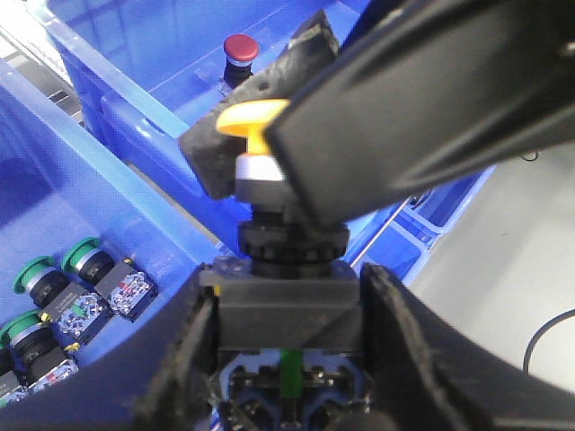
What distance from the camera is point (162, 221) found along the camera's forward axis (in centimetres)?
26.8

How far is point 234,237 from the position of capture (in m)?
0.389

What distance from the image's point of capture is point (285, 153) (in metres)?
0.076

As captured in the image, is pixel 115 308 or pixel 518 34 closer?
pixel 518 34

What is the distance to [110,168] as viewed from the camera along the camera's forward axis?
28.4cm

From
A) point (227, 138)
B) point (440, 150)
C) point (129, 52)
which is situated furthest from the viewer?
point (129, 52)

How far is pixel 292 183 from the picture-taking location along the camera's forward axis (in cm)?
7.9

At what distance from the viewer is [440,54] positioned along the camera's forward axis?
77mm

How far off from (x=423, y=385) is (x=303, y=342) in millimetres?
33

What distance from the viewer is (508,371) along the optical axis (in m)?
0.070

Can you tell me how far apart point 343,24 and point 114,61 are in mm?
335

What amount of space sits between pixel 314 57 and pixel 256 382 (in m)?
0.096

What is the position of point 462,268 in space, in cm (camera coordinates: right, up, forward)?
(54.5, -22.8, 138.8)

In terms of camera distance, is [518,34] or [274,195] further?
[274,195]

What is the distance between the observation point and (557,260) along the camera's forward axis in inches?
55.79

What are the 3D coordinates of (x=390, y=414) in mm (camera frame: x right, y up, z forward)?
(21, -45, 91)

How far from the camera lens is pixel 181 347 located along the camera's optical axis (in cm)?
8.1

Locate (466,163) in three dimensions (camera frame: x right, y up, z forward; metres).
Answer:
(0.032, 0.006, 0.078)

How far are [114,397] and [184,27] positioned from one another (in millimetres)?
501

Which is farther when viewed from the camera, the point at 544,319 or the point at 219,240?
the point at 544,319

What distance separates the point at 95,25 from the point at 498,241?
138.2cm

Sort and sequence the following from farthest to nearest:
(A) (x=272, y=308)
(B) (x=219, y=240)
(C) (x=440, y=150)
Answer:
(B) (x=219, y=240) > (A) (x=272, y=308) > (C) (x=440, y=150)

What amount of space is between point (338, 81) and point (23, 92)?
1.009 feet
